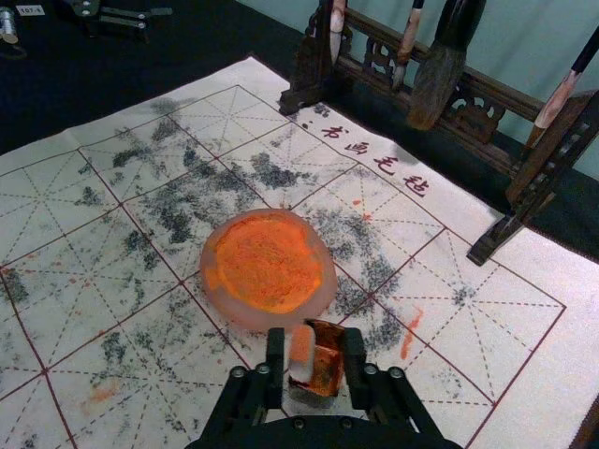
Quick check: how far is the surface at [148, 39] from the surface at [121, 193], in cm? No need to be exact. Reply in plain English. The straight-line distance between the surface at [148, 39] and the surface at [121, 193] is 13 centimeters.
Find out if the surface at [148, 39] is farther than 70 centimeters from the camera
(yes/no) no
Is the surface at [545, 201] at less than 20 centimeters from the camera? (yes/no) no
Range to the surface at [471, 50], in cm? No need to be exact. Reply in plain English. In camera coordinates, the surface at [471, 50] has a depth of 38 centimeters.
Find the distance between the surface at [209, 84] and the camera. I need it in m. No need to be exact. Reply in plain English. From the lens, the surface at [209, 84] is about 0.44 meters away.
